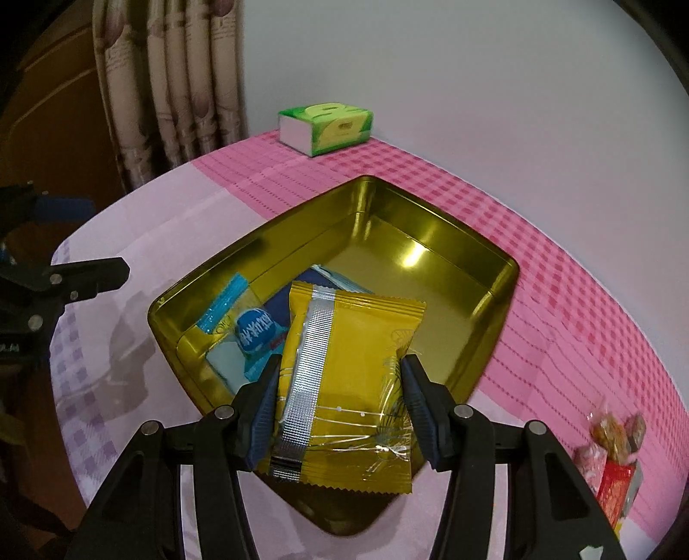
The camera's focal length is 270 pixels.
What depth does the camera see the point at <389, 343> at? 11.5 centimeters
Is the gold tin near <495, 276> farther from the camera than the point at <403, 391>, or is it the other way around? the gold tin near <495, 276>
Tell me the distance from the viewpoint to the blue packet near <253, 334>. 14.2 centimeters
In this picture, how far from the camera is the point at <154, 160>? 56.6 centimeters
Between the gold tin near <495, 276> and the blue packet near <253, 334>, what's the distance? 20.2 centimeters
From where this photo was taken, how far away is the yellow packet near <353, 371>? 10.5 centimeters
